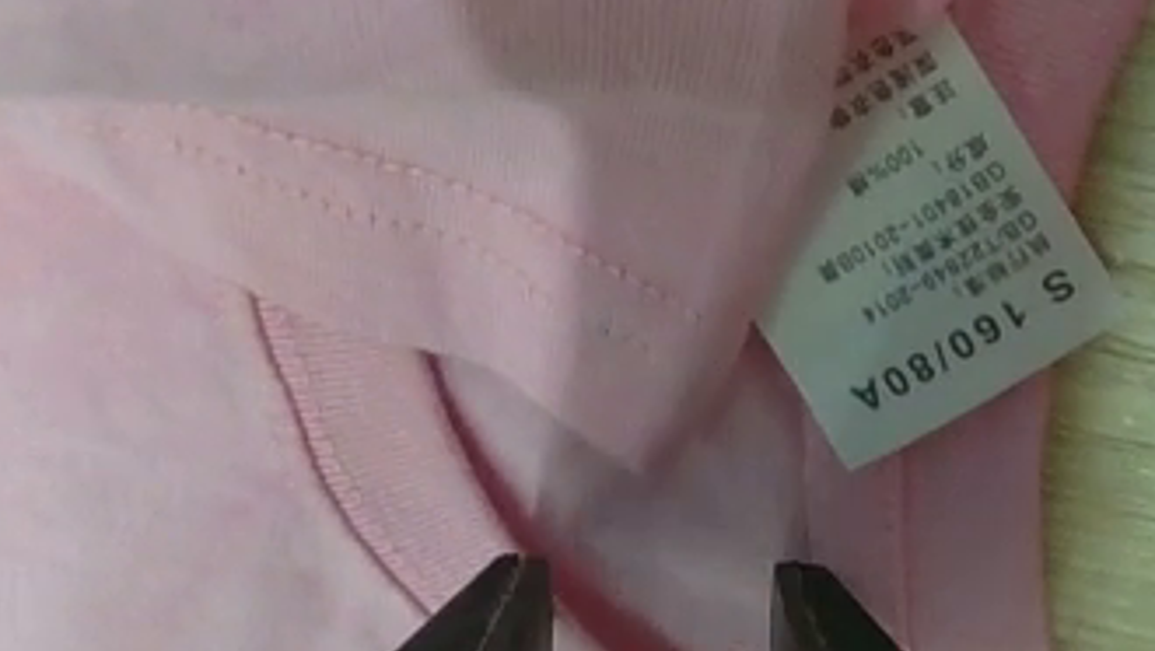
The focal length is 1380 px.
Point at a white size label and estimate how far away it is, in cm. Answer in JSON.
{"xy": [946, 278], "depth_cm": 12.8}
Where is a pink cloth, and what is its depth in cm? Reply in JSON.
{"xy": [194, 92], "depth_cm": 10.4}
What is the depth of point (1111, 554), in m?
0.14
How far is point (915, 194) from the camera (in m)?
0.12
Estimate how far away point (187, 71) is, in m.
0.10
